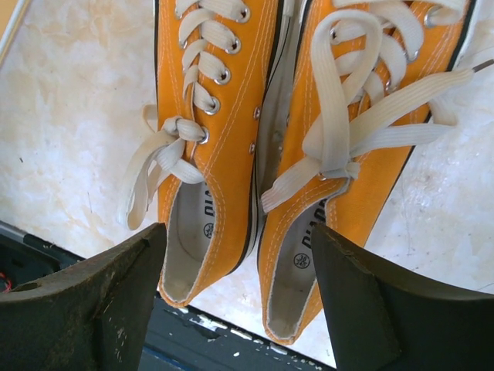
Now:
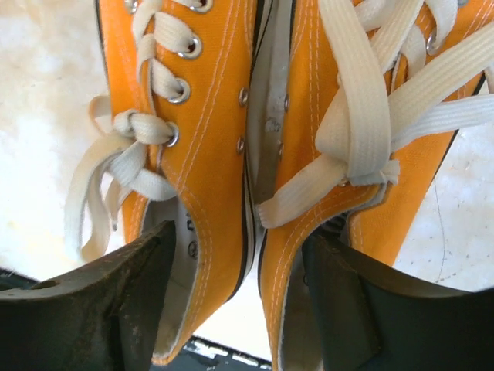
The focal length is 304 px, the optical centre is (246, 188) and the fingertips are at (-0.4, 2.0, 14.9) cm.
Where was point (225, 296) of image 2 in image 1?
[230, 266]
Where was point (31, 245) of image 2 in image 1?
[71, 221]
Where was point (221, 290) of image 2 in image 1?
[228, 259]
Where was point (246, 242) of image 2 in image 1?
[250, 225]
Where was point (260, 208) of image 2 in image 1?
[262, 196]
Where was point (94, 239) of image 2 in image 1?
[135, 212]
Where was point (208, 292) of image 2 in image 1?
[219, 256]
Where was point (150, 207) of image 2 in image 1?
[180, 190]
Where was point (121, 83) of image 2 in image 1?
[168, 96]
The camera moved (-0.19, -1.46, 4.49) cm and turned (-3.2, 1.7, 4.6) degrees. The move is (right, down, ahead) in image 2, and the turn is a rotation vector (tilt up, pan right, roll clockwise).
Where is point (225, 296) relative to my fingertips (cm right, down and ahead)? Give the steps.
Same point in image 1: (230, 266)
Lens distortion: small
With the camera's turn undone = (230, 266) rotated by (3.2, -1.7, -4.6) degrees = (227, 250)
Disparity in y = 250 − 296 = -46 px
Pixels from centre = 250 − 188 = 62 px
Depth = (focal length × move down − pixels from centre × move ahead) ÷ disparity = (304 × (-1.46) − 62 × 4.49) ÷ (-46) = (-443.84 − 278.38) ÷ (-46) = -722.22 ÷ (-46) = 15.7 cm
Right of the camera = (x − centre x) × depth ÷ focal length = (225 − 246) × 15.7 ÷ 304 = -1.1 cm
Down from the camera = (y − centre y) × depth ÷ focal length = (296 − 188) × 15.7 ÷ 304 = 5.6 cm
Offset = (right, down, depth) − fingertips = (-1.1, 5.6, 15.7) − (-0.4, 2.0, 14.9) = (-0.7, 3.6, 0.8) cm
Between the fingers? no
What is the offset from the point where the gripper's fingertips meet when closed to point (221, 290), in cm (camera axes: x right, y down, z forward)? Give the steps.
Same point in image 1: (228, 259)
Lens distortion: small
With the camera's turn undone = (228, 259) rotated by (3.2, -1.7, -4.6) degrees = (224, 243)
Disparity in y = 243 − 290 = -47 px
Pixels from centre = 243 − 188 = 55 px
Depth = (focal length × move down − pixels from centre × move ahead) ÷ disparity = (304 × (-1.46) − 55 × 4.49) ÷ (-47) = (-443.84 − 246.95) ÷ (-47) = -690.79 ÷ (-47) = 14.7 cm
Right of the camera = (x − centre x) × depth ÷ focal length = (221 − 246) × 14.7 ÷ 304 = -1.2 cm
Down from the camera = (y − centre y) × depth ÷ focal length = (290 − 188) × 14.7 ÷ 304 = 4.9 cm
Offset = (right, down, depth) − fingertips = (-1.2, 4.9, 14.7) − (-0.4, 2.0, 14.9) = (-0.8, 2.9, -0.2) cm
Between the fingers? maybe
